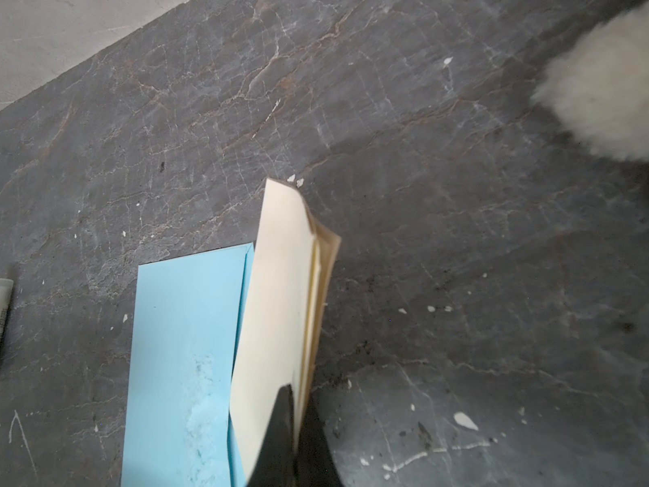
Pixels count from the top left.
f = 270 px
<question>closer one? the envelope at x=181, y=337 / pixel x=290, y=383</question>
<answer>Pixel x=290, y=383.</answer>
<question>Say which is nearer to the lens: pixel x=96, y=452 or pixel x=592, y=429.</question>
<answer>Pixel x=592, y=429.</answer>
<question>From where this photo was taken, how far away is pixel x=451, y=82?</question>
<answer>0.164 m.</answer>
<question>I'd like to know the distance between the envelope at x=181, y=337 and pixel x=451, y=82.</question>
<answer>0.228 m.</answer>
